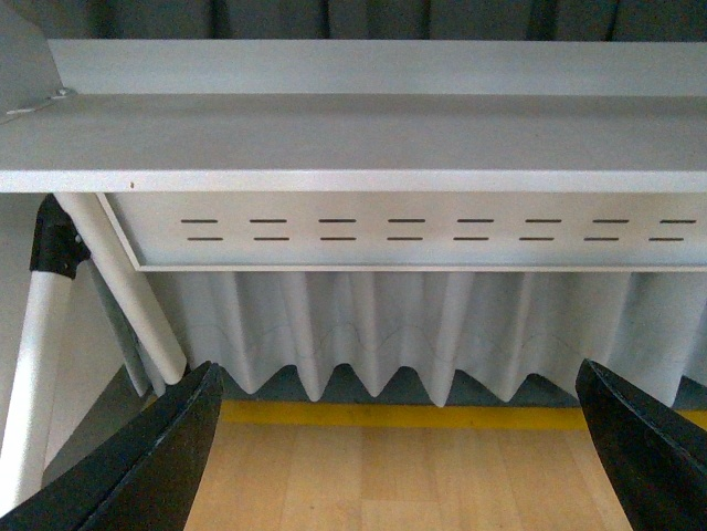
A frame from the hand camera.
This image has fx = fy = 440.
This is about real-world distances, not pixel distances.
The distance of the spot at (369, 139) from the spot at (111, 276) is about 35.8 cm.
The spot at (366, 436) sits 76.3 cm from the camera.
Relative to the spot at (369, 139), the spot at (520, 97) is further back by 10.7 cm.
Measured from the camera, the spot at (259, 434) is 76.5 cm away.
The spot at (24, 333) sits 45.3 cm from the camera.
